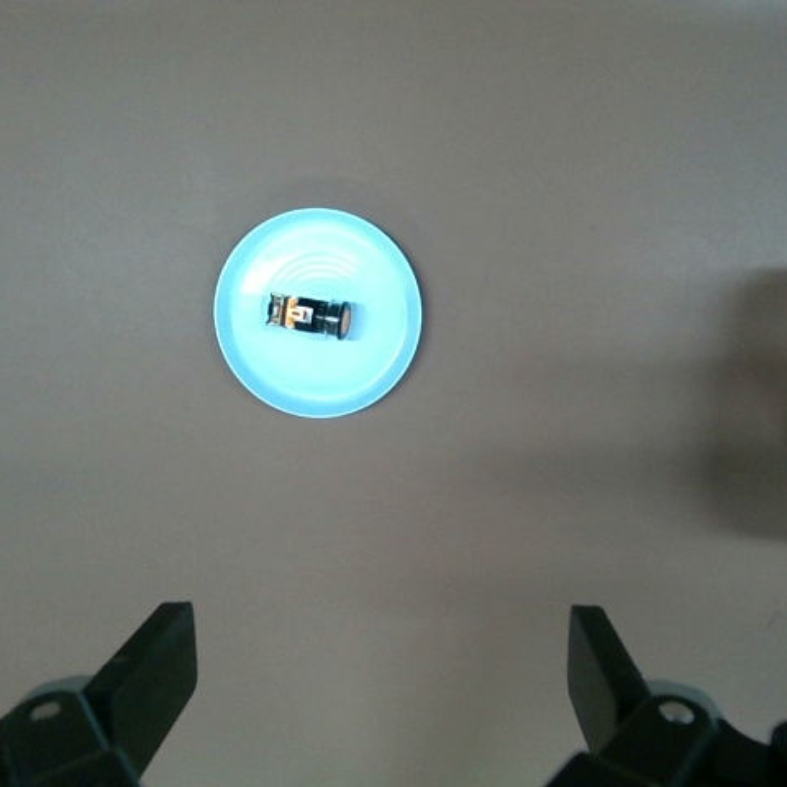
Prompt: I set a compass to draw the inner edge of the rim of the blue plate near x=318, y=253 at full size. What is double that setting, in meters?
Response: 0.171

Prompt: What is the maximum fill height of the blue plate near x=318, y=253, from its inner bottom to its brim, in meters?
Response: 0.010

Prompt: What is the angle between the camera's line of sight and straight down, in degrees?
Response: 8

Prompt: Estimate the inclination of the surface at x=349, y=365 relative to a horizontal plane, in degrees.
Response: 2

